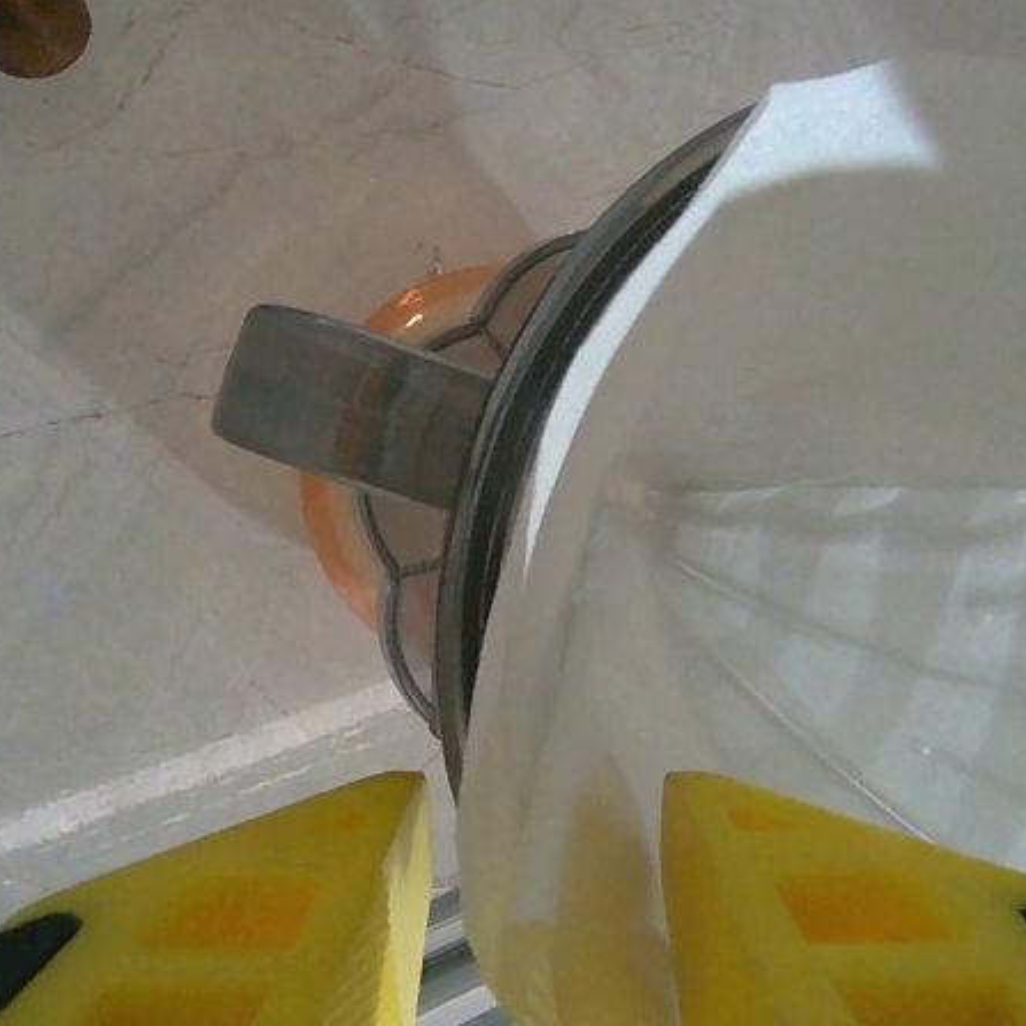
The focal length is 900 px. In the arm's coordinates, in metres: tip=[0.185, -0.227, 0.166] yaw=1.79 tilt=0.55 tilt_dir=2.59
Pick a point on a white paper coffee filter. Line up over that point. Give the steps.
White paper coffee filter: pixel (898, 384)
Where the gripper would land: (547, 819)
Offset right in the image: about 0.055 m
Offset up in the image: about 0.046 m
Image right, in the arm's axes = (cos(yaw), sin(yaw)) = (cos(1.79), sin(1.79)) = (-0.217, 0.976)
Image up, in the arm's axes = (-sin(yaw), cos(yaw)) = (-0.976, -0.217)
Move = offset right * image right + offset up * image up = 0.055 * (-0.217, 0.976) + 0.046 * (-0.976, -0.217) = (-0.057, 0.044) m
New position = tip + move = (0.185, -0.227) + (-0.057, 0.044) = (0.128, -0.183) m
Distance to move = sqrt((-0.057)^2 + 0.044^2) = 0.072 m
Lined up before moving (within 0.02 m)? 0.072 >= 0.02, so no
